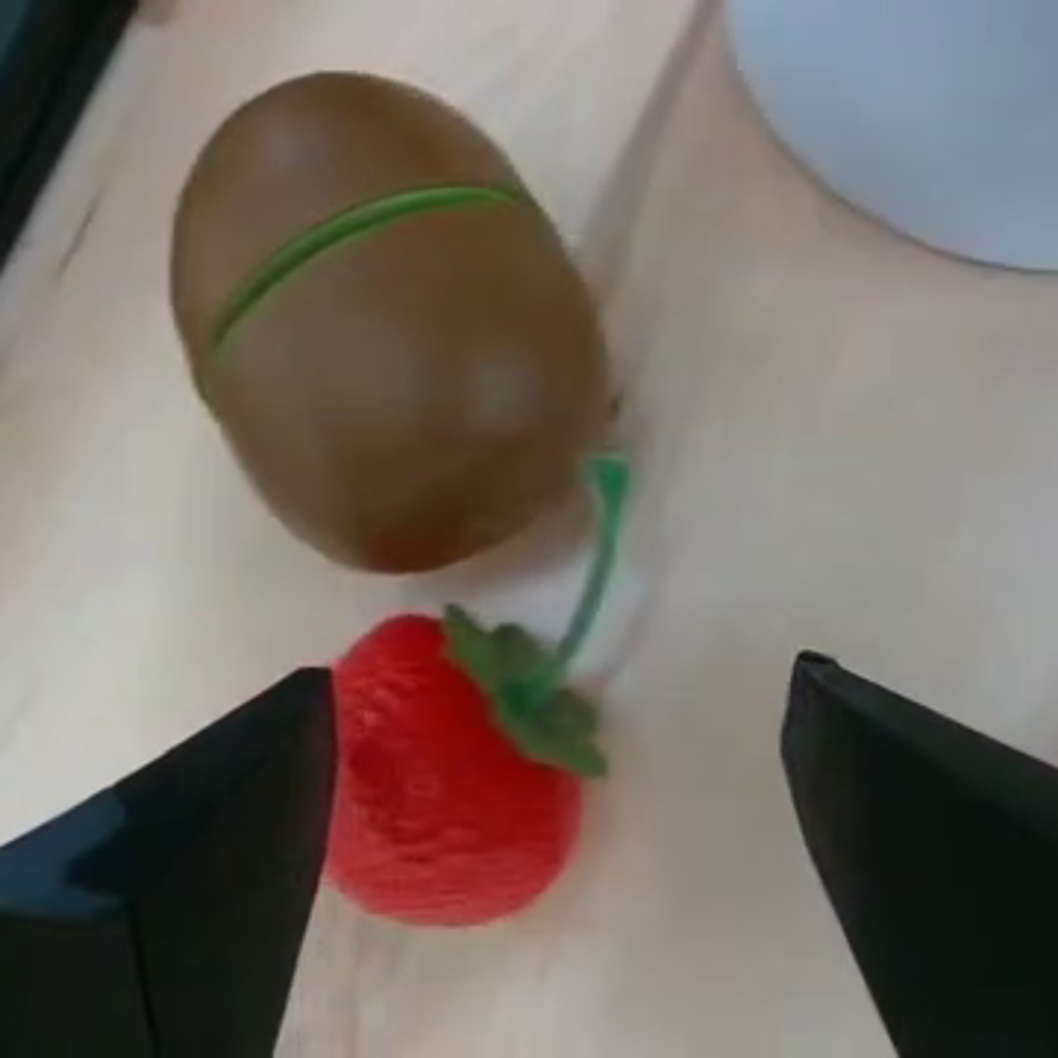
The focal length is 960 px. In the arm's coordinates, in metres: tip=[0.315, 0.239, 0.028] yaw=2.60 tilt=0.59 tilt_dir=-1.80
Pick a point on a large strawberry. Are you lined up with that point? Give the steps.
Large strawberry: at (471, 753)
Where the gripper would land: (568, 709)
Error right in the picture ≈ -0.011 m
Error up in the picture ≈ -0.005 m
Picture right, in the arm's axes = (cos(yaw), sin(yaw)) = (cos(2.60), sin(2.60)) = (-0.857, 0.516)
Picture up, in the arm's axes = (-sin(yaw), cos(yaw)) = (-0.516, -0.857)
Move = error right × picture right + error up × picture up = -0.011 × (-0.857, 0.516) + (-0.005) × (-0.516, -0.857) = (0.012, -0.001) m
Target = tip + move = (0.315, 0.239) + (0.012, -0.001) = (0.327, 0.238) m
Length of the move = √(0.012² + (-0.001)²) = 0.012 m
Lined up (within 0.02 m)? 0.012 < 0.02, so yes
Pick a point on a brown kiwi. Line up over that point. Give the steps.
Brown kiwi: at (386, 321)
Where the gripper would land: (568, 709)
Error right in the picture ≈ -0.017 m
Error up in the picture ≈ 0.041 m
Picture right, in the arm's axes = (cos(yaw), sin(yaw)) = (cos(2.60), sin(2.60)) = (-0.857, 0.516)
Picture up, in the arm's axes = (-sin(yaw), cos(yaw)) = (-0.516, -0.857)
Move = error right × picture right + error up × picture up = -0.017 × (-0.857, 0.516) + 0.041 × (-0.516, -0.857) = (-0.007, -0.044) m
Target = tip + move = (0.315, 0.239) + (-0.007, -0.044) = (0.308, 0.195) m
Length of the move = √((-0.007)² + (-0.044)²) = 0.045 m
Lined up to begin with (within 0.02 m)? 0.045 ≥ 0.02, so no
